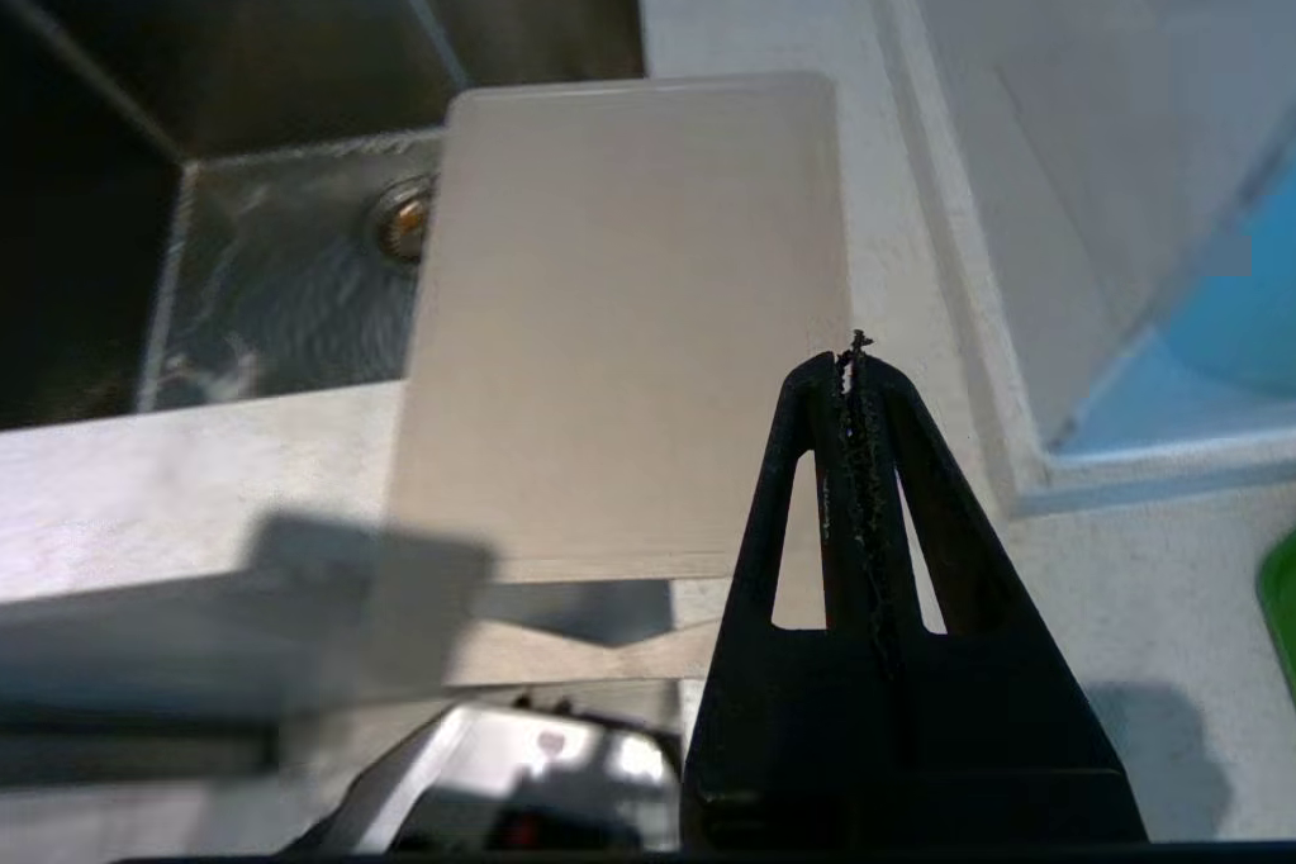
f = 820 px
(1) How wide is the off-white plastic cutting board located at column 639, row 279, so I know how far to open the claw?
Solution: 267 mm
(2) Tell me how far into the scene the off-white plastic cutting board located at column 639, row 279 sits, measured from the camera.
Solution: 507 mm
